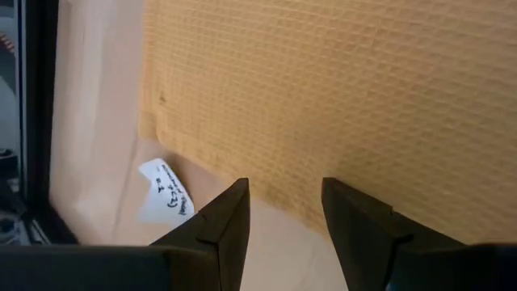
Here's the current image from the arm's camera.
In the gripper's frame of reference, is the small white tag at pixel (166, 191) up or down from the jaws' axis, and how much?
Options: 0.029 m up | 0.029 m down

0.029 m down

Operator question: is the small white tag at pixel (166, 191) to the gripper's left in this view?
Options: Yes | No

Yes

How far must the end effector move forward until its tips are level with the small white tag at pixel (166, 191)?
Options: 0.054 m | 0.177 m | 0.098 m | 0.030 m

0.054 m

